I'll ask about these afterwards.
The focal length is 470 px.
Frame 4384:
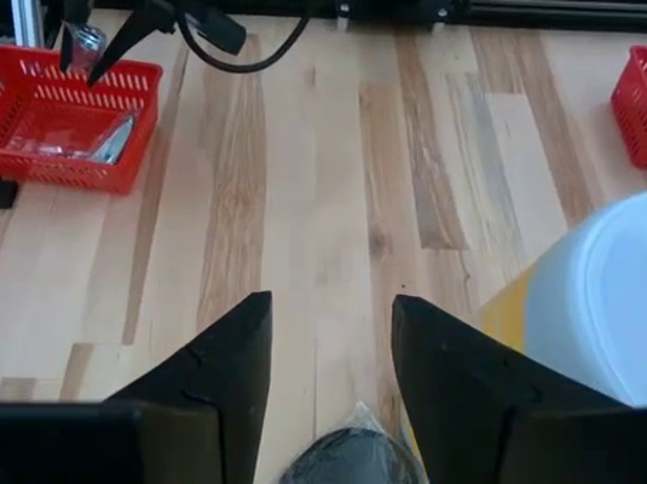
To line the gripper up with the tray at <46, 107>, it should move 9.7in left and 0.4in up.
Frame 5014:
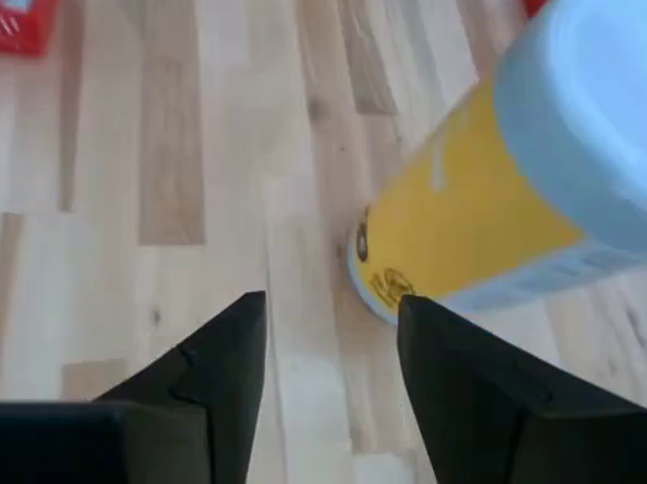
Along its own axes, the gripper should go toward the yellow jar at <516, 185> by 2.9in right and 0.4in up.
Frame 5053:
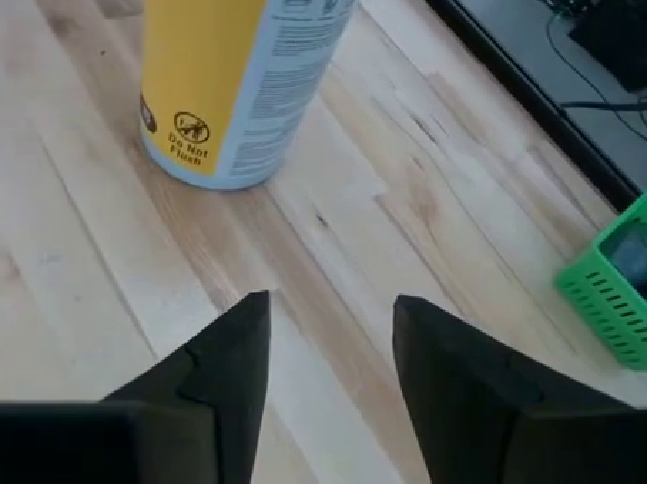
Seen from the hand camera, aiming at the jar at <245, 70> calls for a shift up.
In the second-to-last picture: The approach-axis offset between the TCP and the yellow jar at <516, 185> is 2.9in.
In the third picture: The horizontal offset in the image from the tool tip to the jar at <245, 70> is 1.3in left.
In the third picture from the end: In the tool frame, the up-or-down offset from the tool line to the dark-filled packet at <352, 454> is 7.2in down.
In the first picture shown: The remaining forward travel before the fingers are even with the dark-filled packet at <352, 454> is 5.1in.
